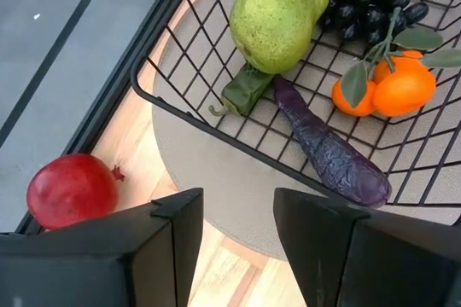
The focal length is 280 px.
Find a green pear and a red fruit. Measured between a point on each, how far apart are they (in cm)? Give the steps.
Green pear: pixel (272, 24), depth ≈ 23.0 cm
Red fruit: pixel (71, 191), depth ≈ 25.0 cm
Offset across the image ≈ 22.9 cm
Depth offset = 25.0 - 23.0 = 2.0 cm
Straight-line distance = √(offset across the image² + depth offset²) = √(22.9² + 2.0²) = 23.0 cm
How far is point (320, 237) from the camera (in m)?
0.070
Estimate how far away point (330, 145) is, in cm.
24.5
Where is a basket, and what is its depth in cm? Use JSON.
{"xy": [423, 145], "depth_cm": 21.7}
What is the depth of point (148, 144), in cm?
33.5
